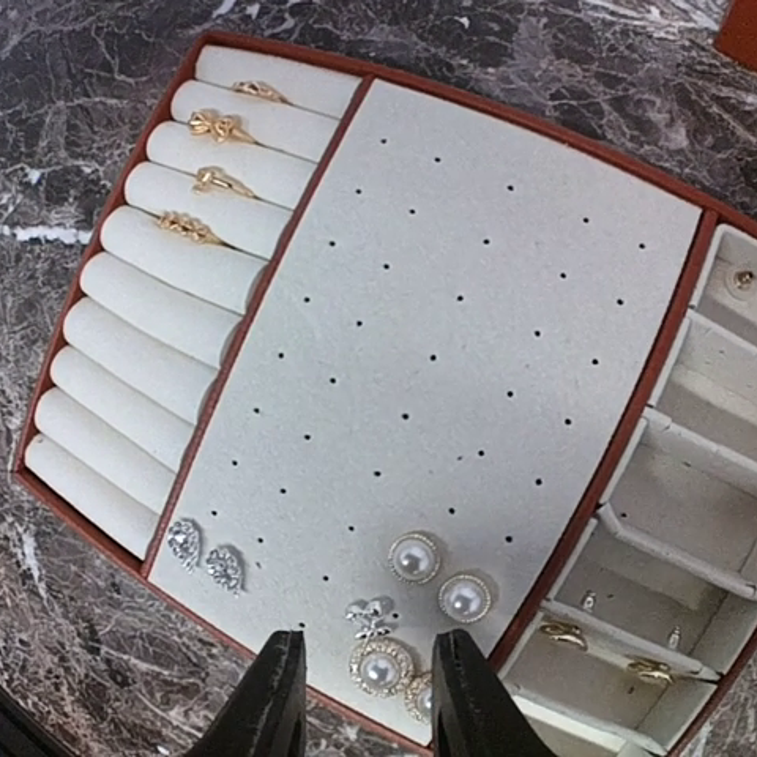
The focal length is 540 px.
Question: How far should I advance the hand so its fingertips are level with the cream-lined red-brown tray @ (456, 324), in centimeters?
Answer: 5.0cm

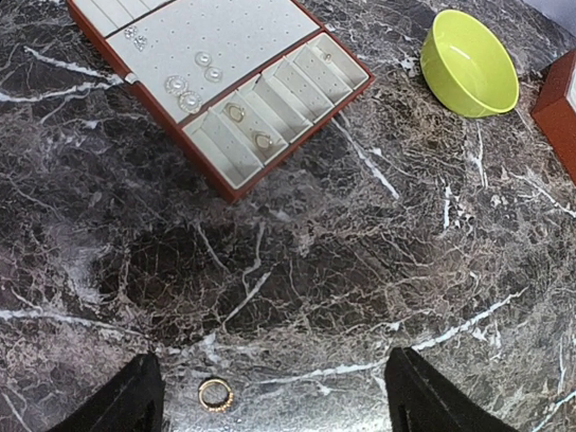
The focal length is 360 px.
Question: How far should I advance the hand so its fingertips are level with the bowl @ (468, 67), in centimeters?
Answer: 29.1cm

